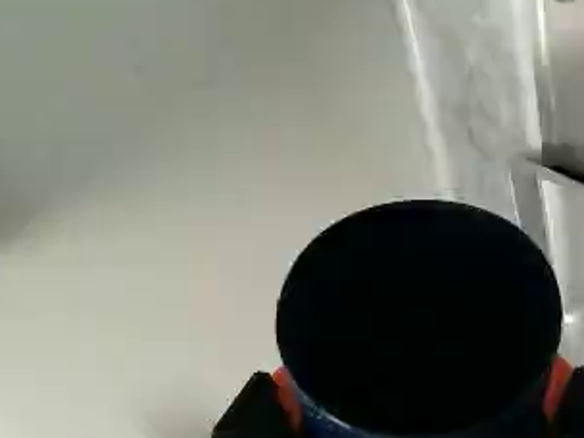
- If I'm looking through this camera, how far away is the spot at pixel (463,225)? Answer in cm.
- 13.2 centimetres or so.
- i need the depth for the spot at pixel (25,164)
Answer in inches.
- Roughly 17.0 inches from the viewpoint.
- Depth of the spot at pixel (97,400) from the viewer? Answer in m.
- The depth is 0.522 metres.
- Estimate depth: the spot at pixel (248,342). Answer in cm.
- Maybe 51.0 centimetres.
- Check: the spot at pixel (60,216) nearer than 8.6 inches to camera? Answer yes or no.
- no
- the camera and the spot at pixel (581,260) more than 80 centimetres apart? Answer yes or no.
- no
